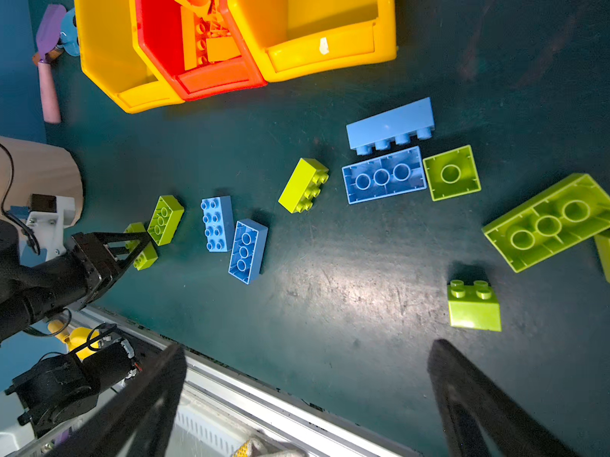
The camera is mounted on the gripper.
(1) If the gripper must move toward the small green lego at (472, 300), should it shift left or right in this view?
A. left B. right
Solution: B
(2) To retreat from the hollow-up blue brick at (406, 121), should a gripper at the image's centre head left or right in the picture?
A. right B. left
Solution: B
